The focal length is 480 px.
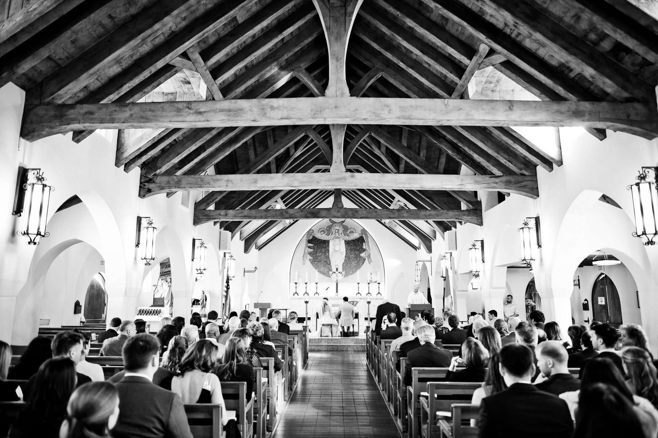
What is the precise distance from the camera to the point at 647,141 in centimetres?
561

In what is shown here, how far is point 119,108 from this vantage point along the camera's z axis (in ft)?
19.2

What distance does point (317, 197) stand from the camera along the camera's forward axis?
63.7ft

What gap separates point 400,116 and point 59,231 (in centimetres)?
755

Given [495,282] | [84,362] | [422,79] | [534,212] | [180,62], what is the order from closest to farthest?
[84,362] → [180,62] → [422,79] → [534,212] → [495,282]

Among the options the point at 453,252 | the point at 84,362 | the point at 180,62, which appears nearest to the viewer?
the point at 84,362

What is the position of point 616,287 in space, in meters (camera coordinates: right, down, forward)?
(8.53, 2.02, 14.22)

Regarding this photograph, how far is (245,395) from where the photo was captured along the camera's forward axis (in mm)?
4137

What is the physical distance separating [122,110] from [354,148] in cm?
510

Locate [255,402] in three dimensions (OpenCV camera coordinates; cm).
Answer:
(-77, 193, 502)

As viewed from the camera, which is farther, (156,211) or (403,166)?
(403,166)

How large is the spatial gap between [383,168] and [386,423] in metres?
9.11

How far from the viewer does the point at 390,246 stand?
20.9 m

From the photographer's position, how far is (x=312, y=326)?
19875 mm

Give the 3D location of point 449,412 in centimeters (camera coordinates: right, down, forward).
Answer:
(94, 152, 375)

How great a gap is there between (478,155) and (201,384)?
7444mm

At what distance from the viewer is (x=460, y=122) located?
5.93m

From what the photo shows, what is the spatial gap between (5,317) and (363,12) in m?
6.16

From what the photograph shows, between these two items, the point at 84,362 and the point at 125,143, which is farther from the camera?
the point at 125,143

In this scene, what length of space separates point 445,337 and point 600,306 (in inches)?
393

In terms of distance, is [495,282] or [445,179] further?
[495,282]

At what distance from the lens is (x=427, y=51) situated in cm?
714

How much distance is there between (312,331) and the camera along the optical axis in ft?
63.2
